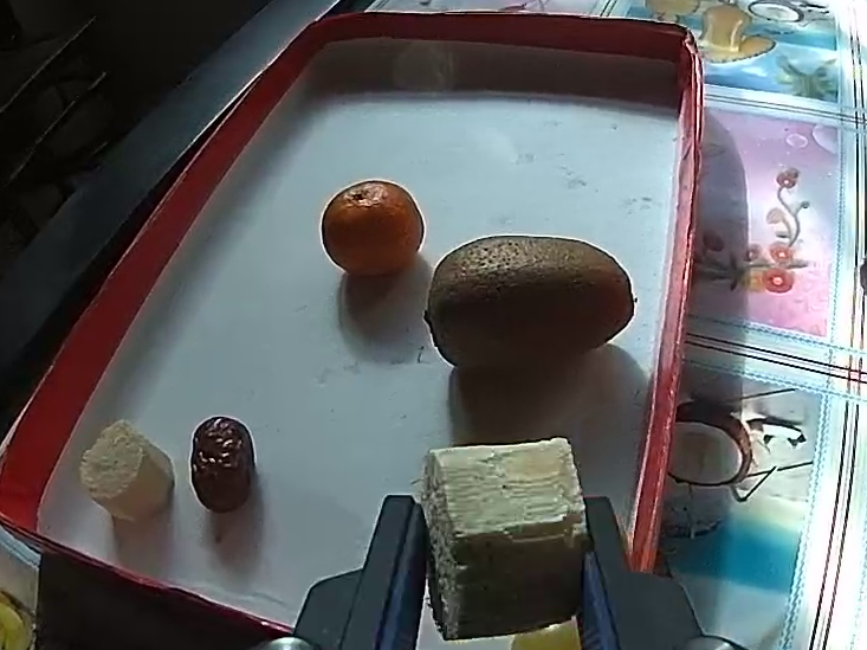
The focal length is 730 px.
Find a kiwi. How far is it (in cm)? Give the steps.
Location: (508, 301)
Edges: (427, 301), (633, 301)
Size in pixels = 633 - 427 = 206 px
Actual size ≈ 6.0 cm
Distance = focal length * actual size / size in pixels = 730 * 6.0 / 206 = 21.3 cm
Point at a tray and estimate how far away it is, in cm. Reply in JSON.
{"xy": [515, 124], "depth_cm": 31.6}
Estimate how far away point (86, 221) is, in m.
0.311
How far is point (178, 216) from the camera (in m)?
0.277
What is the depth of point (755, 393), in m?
0.221
